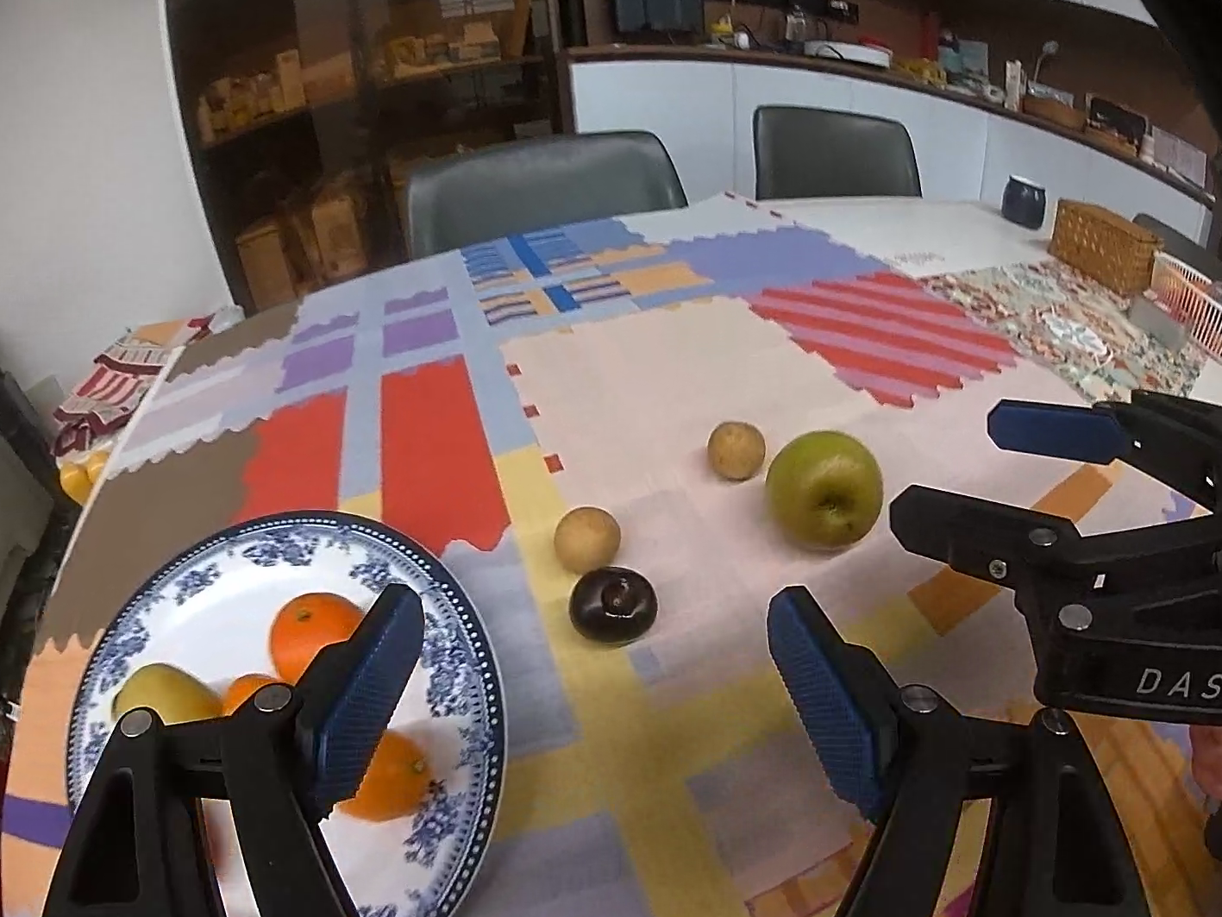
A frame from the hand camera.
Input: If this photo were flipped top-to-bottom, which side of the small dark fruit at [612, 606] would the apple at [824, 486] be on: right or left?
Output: right
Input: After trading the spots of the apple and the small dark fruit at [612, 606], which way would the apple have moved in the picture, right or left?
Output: left
